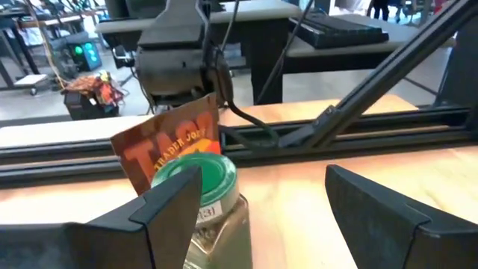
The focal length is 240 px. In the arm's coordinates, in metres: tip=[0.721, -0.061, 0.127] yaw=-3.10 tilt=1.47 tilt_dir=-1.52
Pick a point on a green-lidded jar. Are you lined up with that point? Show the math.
Green-lidded jar: at (216, 178)
Going straight down, the gripper lands: below the image
Gap right in the image ≈ -0.023 m
Gap up in the image ≈ 0.009 m
Image right, in the arm's axes = (cos(yaw), sin(yaw)) = (cos(-3.10), sin(-3.10)) = (-0.999, -0.042)
Image up, in the arm's axes = (-sin(yaw), cos(yaw)) = (0.042, -0.999)
Move = gap right · image right + gap up · image up = -0.023 · (-0.999, -0.042) + 0.009 · (0.042, -0.999) = (0.023, -0.008) m
Goal = tip + move = (0.721, -0.061) + (0.023, -0.008) = (0.744, -0.069) m
Length of the move = √(0.023² + (-0.008)²) = 0.024 m
Lined up (within 0.02 m)? 0.024 ≥ 0.02, so no
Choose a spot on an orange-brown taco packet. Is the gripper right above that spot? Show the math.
Orange-brown taco packet: at (170, 144)
Going straight down, the gripper lands: below the image
Gap right in the image ≈ -0.059 m
Gap up in the image ≈ 0.054 m
Image right, in the arm's axes = (cos(yaw), sin(yaw)) = (cos(-3.10), sin(-3.10)) = (-0.999, -0.042)
Image up, in the arm's axes = (-sin(yaw), cos(yaw)) = (0.042, -0.999)
Move = gap right · image right + gap up · image up = -0.059 · (-0.999, -0.042) + 0.054 · (0.042, -0.999) = (0.061, -0.051) m
Goal = tip + move = (0.721, -0.061) + (0.061, -0.051) = (0.782, -0.112) m
Length of the move = √(0.061² + (-0.051)²) = 0.080 m
Lined up (within 0.02 m)? 0.080 ≥ 0.02, so no
